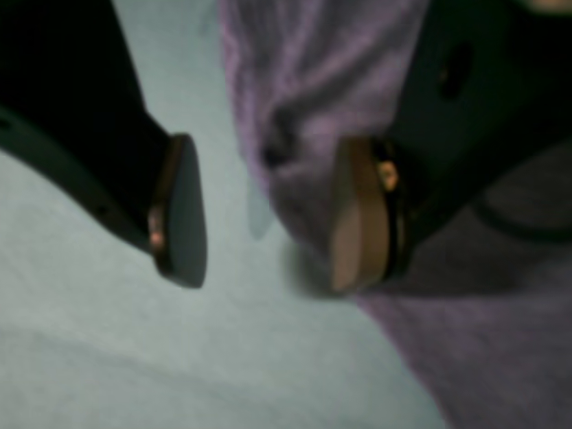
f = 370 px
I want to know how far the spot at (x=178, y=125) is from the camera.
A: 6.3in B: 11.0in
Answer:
A
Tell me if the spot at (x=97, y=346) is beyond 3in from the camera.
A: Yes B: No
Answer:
A
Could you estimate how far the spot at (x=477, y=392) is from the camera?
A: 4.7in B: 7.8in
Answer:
A
